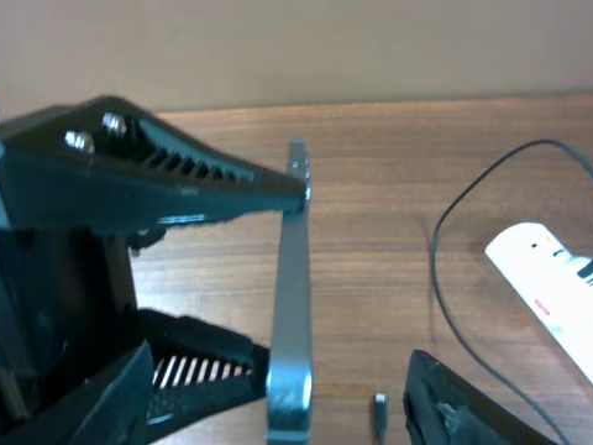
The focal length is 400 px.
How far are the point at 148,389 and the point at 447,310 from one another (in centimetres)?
39.4

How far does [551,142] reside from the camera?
0.516m

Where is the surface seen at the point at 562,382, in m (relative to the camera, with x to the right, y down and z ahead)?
(0.254, 0.153, 0.392)

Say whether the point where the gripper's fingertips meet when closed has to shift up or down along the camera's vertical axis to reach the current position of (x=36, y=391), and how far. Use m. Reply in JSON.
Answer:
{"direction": "down", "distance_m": 0.021}

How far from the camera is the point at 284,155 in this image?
54.4cm

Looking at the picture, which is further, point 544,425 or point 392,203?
point 392,203

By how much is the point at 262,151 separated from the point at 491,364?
1.204ft

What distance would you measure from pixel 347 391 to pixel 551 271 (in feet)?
0.746

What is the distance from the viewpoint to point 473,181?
0.507m

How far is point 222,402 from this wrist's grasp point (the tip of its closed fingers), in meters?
0.064

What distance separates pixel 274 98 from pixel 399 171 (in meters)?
0.209

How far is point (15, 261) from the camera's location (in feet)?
0.335

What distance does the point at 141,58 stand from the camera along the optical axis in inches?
20.38

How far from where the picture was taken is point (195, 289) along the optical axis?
45.9cm

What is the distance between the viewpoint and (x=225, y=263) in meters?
0.472

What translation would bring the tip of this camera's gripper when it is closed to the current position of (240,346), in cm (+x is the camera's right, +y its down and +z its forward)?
(-1.9, 1.7, 7.0)

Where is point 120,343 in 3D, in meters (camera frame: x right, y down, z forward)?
(-0.074, 0.050, 0.164)

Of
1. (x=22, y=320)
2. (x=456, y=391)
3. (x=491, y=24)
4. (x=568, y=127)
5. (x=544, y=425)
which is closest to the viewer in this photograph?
(x=456, y=391)

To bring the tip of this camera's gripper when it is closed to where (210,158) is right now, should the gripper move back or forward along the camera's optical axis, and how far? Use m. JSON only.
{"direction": "forward", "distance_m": 0.033}

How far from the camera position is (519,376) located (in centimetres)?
39.6

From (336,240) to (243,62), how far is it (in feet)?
0.868

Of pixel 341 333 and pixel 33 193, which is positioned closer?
pixel 33 193

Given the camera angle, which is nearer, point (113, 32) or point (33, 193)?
point (33, 193)

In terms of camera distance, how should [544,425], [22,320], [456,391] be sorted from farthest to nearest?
[544,425]
[22,320]
[456,391]

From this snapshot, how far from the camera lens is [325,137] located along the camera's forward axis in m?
0.555

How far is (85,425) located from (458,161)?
53.0 centimetres

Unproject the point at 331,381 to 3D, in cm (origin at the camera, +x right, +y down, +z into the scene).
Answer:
(3.5, 15.9, 40.3)
